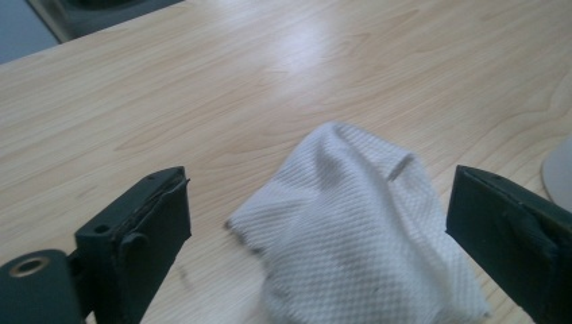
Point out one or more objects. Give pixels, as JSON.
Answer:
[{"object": "cloth", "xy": [358, 223]}]

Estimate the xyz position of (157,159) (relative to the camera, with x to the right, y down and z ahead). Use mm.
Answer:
(-94, -1, 214)

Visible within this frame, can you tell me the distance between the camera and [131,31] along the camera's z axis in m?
0.312

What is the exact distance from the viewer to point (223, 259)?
171mm

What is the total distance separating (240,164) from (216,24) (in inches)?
7.33

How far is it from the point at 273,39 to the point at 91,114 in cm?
17.9

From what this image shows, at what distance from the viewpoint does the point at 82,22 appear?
1402mm

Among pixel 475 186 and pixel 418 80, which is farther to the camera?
pixel 418 80

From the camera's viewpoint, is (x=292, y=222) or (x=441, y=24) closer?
(x=292, y=222)

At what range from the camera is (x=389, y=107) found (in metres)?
0.233

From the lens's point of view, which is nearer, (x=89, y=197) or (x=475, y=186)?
(x=475, y=186)

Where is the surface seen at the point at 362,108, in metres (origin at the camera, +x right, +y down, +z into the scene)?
(0.062, -0.042, 0.234)

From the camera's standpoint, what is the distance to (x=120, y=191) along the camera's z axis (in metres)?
0.201

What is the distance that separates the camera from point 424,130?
0.219 metres

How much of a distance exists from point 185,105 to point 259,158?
0.281 feet

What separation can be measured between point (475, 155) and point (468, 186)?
0.483 ft

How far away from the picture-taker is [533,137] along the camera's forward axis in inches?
8.28

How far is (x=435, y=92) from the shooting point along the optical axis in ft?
0.789
